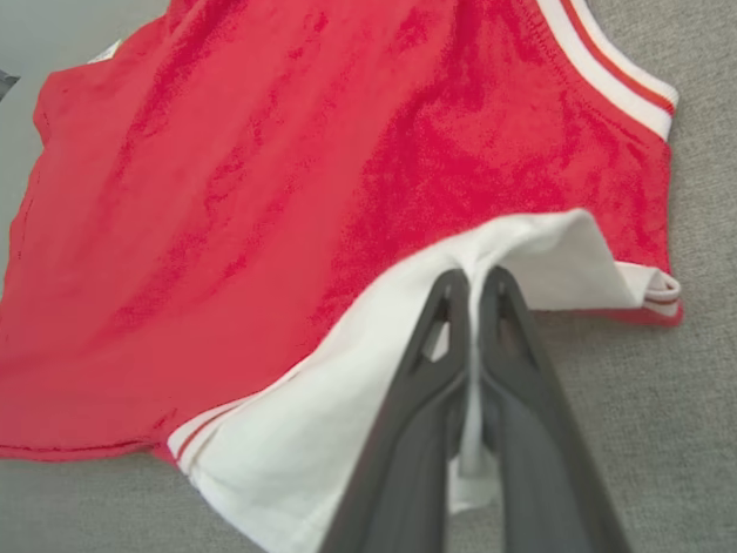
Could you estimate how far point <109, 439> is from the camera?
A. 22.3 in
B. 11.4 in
B

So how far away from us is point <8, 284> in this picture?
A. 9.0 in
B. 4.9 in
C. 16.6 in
C

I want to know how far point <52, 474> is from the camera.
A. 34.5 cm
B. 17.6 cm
A

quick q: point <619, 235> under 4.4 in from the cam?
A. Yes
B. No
B

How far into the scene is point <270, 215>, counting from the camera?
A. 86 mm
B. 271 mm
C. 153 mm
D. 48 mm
B

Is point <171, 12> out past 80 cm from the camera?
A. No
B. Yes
A

